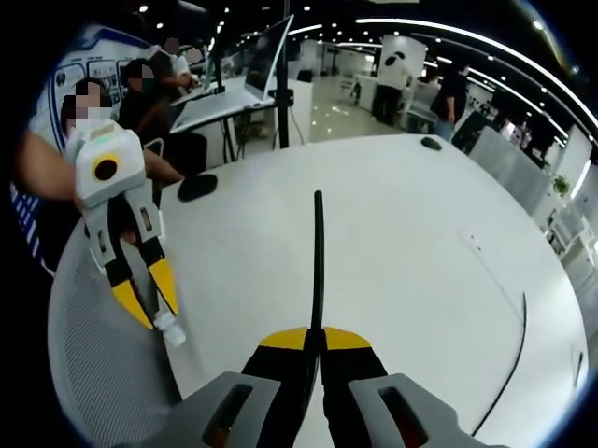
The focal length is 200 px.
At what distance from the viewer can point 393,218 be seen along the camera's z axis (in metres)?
0.364

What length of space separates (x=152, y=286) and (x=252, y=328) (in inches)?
7.93

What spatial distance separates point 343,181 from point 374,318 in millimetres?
303

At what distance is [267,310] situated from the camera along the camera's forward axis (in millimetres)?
245

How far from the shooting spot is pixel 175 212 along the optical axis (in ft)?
1.165

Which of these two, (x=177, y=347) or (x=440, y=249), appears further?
(x=440, y=249)

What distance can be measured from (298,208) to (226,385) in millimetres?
338

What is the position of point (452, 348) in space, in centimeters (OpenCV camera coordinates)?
(21.8, 17.5, 19.8)

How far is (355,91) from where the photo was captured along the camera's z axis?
11.133 ft

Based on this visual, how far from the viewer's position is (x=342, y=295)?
26.3cm

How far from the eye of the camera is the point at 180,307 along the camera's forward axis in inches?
9.14

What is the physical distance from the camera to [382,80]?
249.4 centimetres

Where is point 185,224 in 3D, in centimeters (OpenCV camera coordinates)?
(-23.9, -1.5, 33.4)

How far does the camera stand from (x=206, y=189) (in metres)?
0.384

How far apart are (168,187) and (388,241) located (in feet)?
1.727

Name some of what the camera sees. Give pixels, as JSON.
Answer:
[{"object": "cable", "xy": [318, 252]}]

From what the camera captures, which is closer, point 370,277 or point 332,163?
point 370,277

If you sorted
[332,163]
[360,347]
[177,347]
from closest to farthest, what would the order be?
[360,347] → [177,347] → [332,163]
